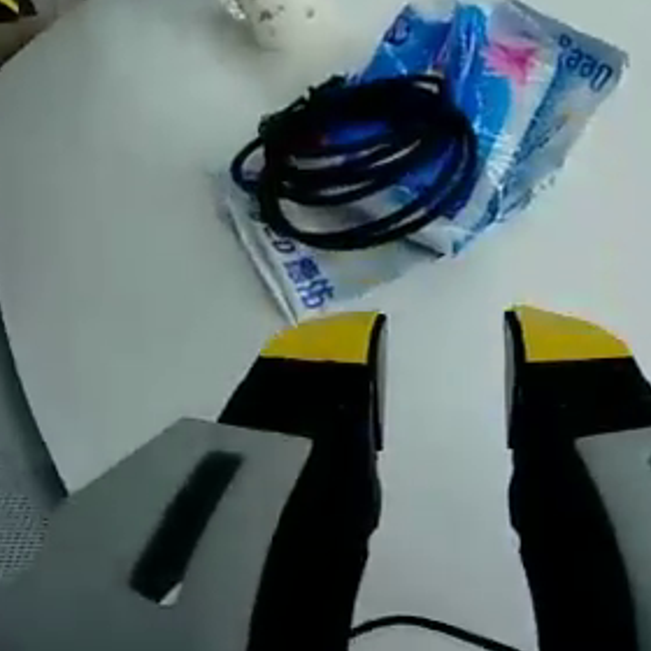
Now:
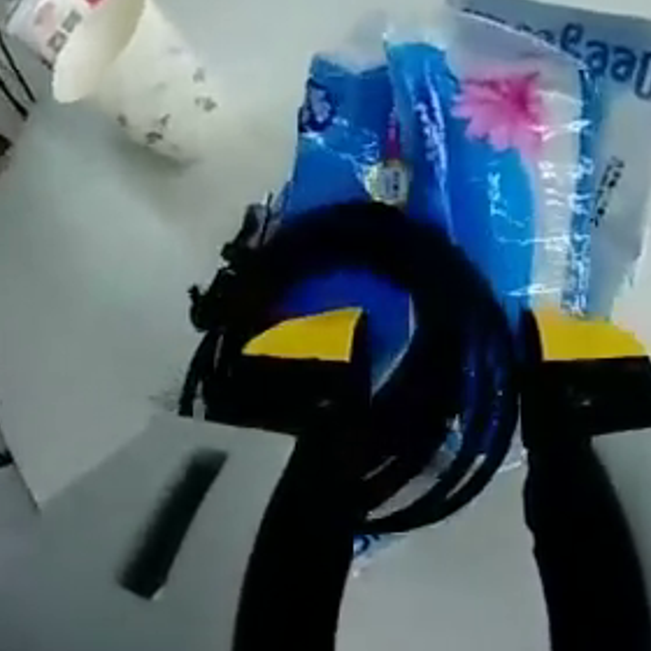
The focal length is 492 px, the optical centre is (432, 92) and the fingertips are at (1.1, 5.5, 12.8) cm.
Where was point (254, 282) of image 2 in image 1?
[317, 116]
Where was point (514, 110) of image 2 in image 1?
[514, 64]
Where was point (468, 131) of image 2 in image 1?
[484, 64]
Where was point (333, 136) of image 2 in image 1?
[403, 50]
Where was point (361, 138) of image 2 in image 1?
[419, 55]
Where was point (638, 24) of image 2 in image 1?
[604, 46]
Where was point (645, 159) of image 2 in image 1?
[581, 118]
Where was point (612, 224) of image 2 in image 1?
[550, 150]
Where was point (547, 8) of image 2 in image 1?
[554, 22]
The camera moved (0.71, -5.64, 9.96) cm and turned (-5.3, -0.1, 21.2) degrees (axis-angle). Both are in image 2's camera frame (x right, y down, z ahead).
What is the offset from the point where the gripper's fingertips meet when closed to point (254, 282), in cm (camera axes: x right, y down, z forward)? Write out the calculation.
Match in image 1: (317, 116)
Lens distortion: too large to triangulate
Estimated depth ≈ 15.6 cm
Right of the camera ≈ -6.3 cm
Down from the camera ≈ 6.7 cm
Offset = (right, down, depth) − fingertips = (-6.3, 6.7, 15.6) − (1.1, 5.5, 12.8) = (-7.4, 1.2, 2.8) cm
Would closing now pinch that exact spot? no
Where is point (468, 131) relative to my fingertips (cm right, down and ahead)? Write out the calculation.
Match in image 1: (484, 64)
Lens distortion: small
With the camera's turn undone = (484, 64) rotated by (5.3, 0.1, -21.2) degrees = (463, 2)
Parallax in y = 2 − 131 = -129 px
Pixels from centre = 2 − 92 = -90 px
Depth = (focal length × move down − pixels from centre × move ahead) ÷ parallax = (492 × (-5.64) − (-90) × 9.96) ÷ (-129) = (-2774.88 − (-896.4)) ÷ (-129) = -1878.48 ÷ (-129) = 14.6 cm
Right of the camera = (x − centre x) × depth ÷ focal length = (468 − 432) × 14.6 ÷ 492 = 1.1 cm
Down from the camera = (y − centre y) × depth ÷ focal length = (131 − 92) × 14.6 ÷ 492 = 1.2 cm
Offset = (right, down, depth) − fingertips = (1.1, 1.2, 14.6) − (1.1, 5.5, 12.8) = (0.0, -4.3, 1.8) cm
Would closing now pinch that exact spot? no
